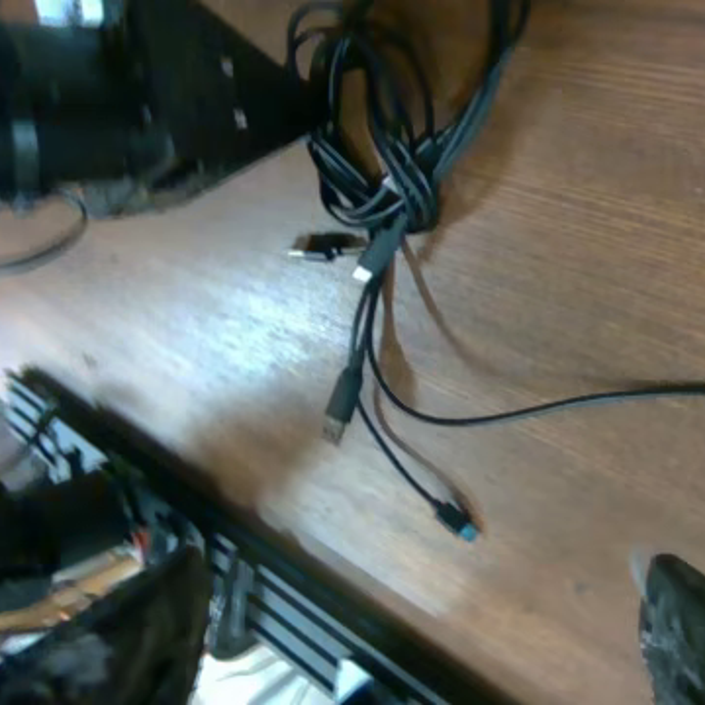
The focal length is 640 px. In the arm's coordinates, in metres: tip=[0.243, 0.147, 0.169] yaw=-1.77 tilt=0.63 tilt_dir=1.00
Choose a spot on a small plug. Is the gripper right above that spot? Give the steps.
Small plug: at (343, 400)
Where the gripper would land: (700, 361)
Error right in the picture ≈ -0.178 m
Error up in the picture ≈ -0.044 m
Picture right, in the arm's axes = (cos(yaw), sin(yaw)) = (cos(-1.77), sin(-1.77)) = (-0.198, -0.980)
Picture up, in the arm's axes = (-sin(yaw), cos(yaw)) = (0.980, -0.198)
Move = error right × picture right + error up × picture up = -0.178 × (-0.198, -0.980) + (-0.044) × (0.980, -0.198) = (-0.008, 0.183) m
New position = tip + move = (0.243, 0.147) + (-0.008, 0.183) = (0.235, 0.330) m
Length of the move = √((-0.008)² + 0.183²) = 0.183 m
Lined up (within 0.02 m)? 0.183 ≥ 0.02, so no
